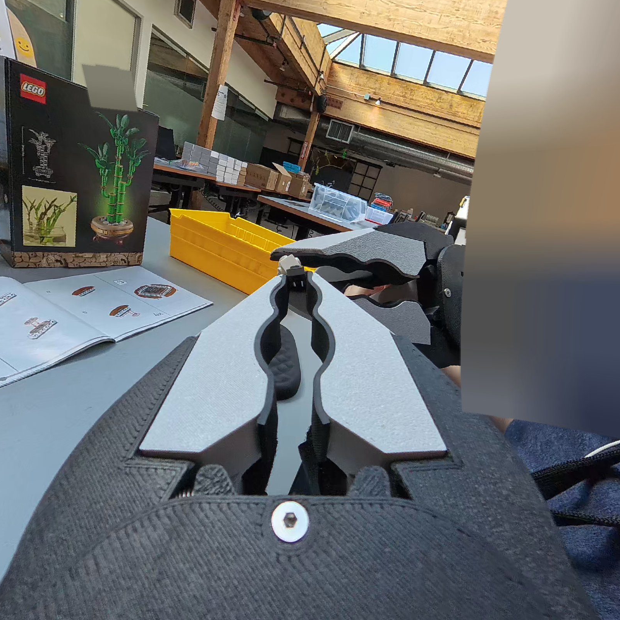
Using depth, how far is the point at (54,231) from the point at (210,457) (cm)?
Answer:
I get 55.4cm.
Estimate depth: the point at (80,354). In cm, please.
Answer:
About 33.2cm.
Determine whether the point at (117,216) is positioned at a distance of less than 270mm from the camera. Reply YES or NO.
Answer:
NO
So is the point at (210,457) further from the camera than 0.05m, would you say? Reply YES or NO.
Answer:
YES
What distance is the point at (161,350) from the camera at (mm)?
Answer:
385mm from the camera.
